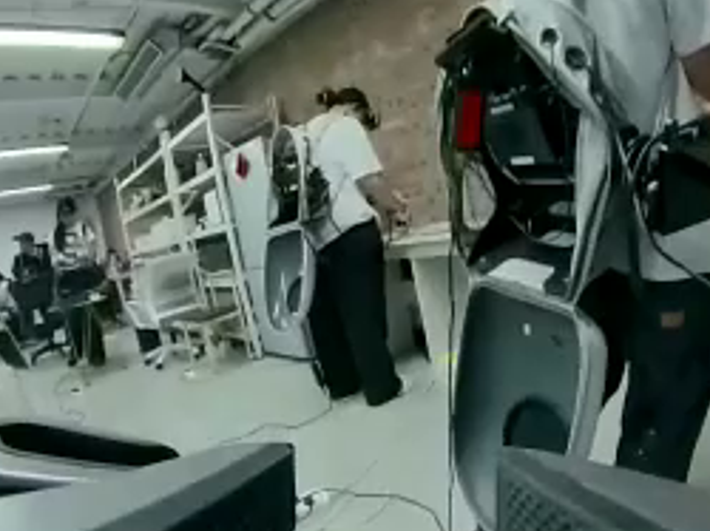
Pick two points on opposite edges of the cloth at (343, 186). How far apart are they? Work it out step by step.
Actual size ≈ 52.5 cm
Edge pixels: (342, 111), (345, 230)
Apparent size = √((345 − 342)² + (230 − 111)²) = 119 px
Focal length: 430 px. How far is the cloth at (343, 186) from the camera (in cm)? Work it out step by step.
Distance from the camera = focal length × actual size / apparent size = 430 × 52.5 / 119 = 189.7 cm
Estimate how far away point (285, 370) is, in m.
2.755
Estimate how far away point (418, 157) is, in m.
2.632
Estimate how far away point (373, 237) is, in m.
1.908
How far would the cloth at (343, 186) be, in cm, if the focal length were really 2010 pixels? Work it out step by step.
Distance from the camera = focal length × actual size / apparent size = 2010 × 52.5 / 119 = 886.8 cm
